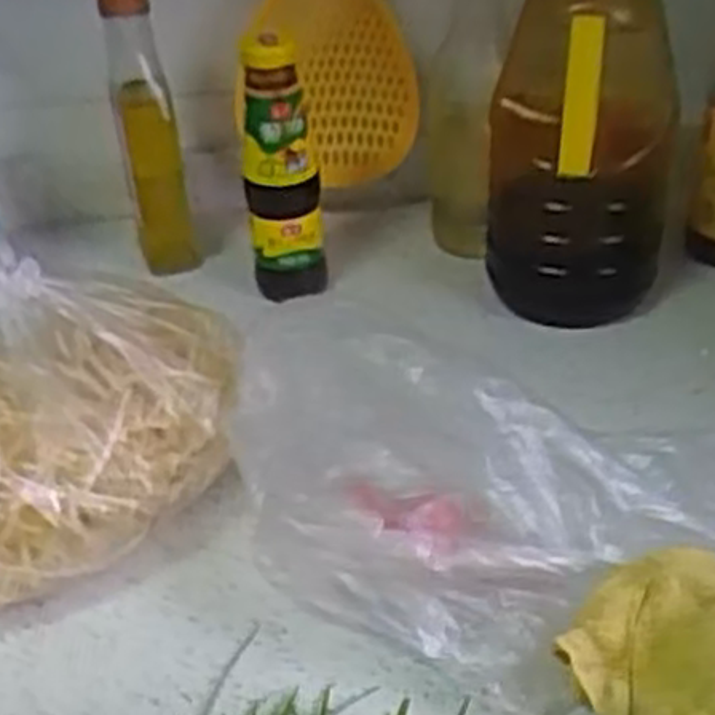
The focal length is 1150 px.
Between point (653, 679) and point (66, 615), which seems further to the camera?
point (66, 615)

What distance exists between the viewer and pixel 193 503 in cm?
65.9

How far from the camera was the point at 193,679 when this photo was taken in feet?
1.871

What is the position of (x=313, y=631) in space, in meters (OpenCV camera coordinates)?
(-0.023, 0.144, 0.592)

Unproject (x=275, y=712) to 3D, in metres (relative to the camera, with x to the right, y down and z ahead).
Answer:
(-0.040, 0.173, 0.547)

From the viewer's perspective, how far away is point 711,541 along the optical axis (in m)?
0.580

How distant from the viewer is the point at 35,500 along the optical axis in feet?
1.861

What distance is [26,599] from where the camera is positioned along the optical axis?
61.1 centimetres

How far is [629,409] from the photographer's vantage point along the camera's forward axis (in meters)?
0.759

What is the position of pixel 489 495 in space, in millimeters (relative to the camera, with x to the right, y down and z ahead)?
(64, 68, 556)

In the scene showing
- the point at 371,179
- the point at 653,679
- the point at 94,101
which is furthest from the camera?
the point at 371,179

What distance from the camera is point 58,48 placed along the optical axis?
84.5 centimetres

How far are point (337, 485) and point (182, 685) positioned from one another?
0.418 ft

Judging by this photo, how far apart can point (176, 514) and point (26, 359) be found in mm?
122

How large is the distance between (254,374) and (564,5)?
1.089ft

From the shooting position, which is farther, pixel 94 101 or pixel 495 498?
pixel 94 101

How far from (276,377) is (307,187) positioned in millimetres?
222

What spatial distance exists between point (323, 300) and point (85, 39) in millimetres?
320

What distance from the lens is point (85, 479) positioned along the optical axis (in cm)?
58.6

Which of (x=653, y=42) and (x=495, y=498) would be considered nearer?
(x=495, y=498)

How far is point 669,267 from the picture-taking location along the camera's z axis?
3.127 feet

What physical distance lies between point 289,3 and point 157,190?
0.179 metres

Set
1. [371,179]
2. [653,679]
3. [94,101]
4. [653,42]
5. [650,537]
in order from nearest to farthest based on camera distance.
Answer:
[653,679]
[650,537]
[653,42]
[94,101]
[371,179]
